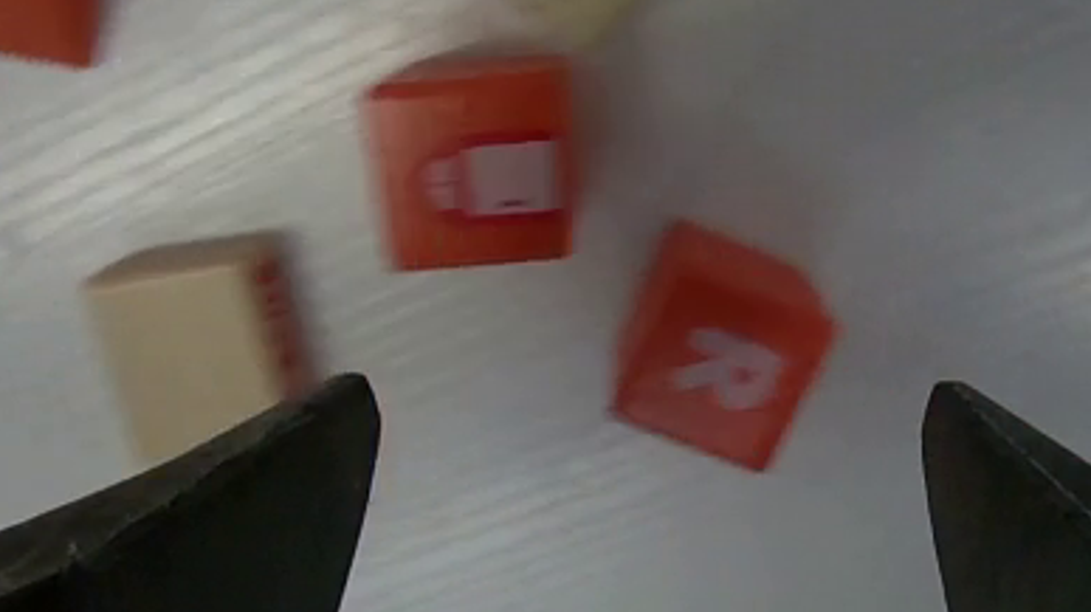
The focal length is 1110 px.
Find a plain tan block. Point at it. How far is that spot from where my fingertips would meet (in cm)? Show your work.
Where the fingertips would meet: pixel (643, 411), depth ≈ 14.9 cm
Plain tan block: pixel (190, 342), depth ≈ 19.6 cm
Forward = object depth − fingertip depth = 19.6 − 14.9 = 4.7 cm
Right of the fingertips ≈ -8.3 cm
Down from the fingertips ≈ -0.6 cm
Distance = √(forward² + right² + down²) = √(4.7² + (-8.3)² + (-0.6)²) = 9.6 cm
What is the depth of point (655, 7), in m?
0.196
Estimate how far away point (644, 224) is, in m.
0.206
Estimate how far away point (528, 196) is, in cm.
17.4
